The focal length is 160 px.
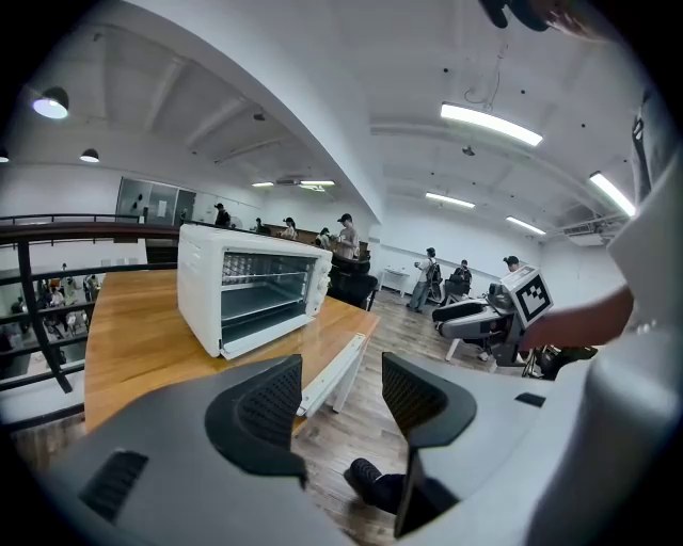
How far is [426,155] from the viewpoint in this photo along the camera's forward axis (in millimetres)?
2872

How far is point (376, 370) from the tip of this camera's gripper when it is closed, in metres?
1.64

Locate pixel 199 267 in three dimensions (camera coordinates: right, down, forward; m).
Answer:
(-0.272, -0.018, 0.254)

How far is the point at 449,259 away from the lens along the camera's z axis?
4447 mm

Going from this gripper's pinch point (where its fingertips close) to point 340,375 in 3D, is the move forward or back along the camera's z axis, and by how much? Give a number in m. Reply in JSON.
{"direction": "forward", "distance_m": 0.240}

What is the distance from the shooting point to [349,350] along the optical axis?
1.311 feet

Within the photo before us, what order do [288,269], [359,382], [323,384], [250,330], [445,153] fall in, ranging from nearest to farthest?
[323,384], [250,330], [288,269], [359,382], [445,153]

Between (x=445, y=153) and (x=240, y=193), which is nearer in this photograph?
(x=445, y=153)

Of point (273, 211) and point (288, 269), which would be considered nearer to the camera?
point (288, 269)

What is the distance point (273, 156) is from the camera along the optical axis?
3.91 m

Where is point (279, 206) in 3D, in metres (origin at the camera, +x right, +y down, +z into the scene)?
(-2.329, -2.689, 5.692)

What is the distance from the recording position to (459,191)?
367.3cm

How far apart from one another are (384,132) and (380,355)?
3.84 meters

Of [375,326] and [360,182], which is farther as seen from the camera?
[360,182]

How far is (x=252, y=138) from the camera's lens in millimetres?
3071

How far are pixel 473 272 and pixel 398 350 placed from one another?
13.849 feet

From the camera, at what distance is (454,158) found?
102.37 inches

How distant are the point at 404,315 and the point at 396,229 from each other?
2.98 meters

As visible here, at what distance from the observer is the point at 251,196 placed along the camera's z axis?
17.947 feet

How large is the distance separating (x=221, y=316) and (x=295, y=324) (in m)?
0.23

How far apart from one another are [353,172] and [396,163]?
6.443ft

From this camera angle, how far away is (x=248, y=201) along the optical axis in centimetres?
545.9

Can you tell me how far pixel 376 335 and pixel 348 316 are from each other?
1.64m

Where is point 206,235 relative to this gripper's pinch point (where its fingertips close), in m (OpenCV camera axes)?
(-0.251, -0.129, 0.131)

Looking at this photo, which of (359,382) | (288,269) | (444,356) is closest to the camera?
(288,269)

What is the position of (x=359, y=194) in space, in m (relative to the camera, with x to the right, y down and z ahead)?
(0.393, -1.674, 3.078)

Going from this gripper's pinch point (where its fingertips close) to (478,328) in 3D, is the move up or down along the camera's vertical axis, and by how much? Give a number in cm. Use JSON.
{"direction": "down", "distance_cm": 2.7}
